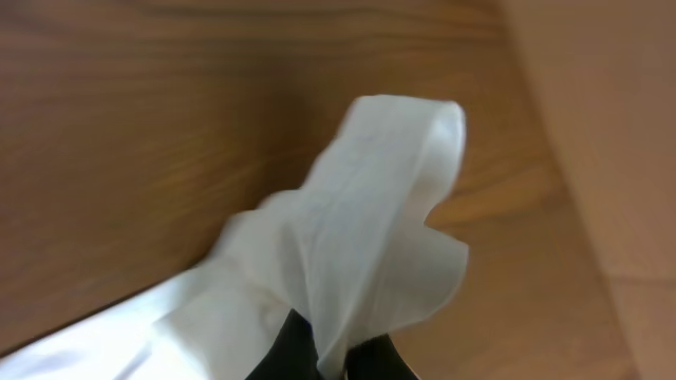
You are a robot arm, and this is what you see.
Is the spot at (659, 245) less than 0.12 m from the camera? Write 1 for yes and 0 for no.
0

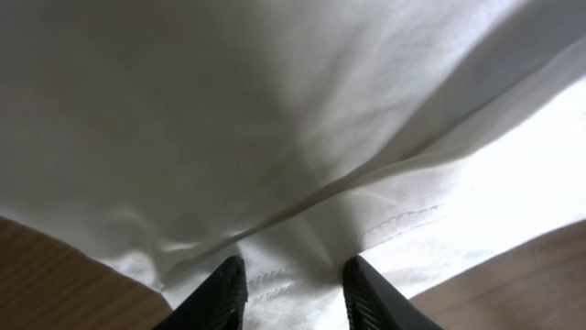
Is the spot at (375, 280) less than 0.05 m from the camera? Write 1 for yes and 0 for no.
0

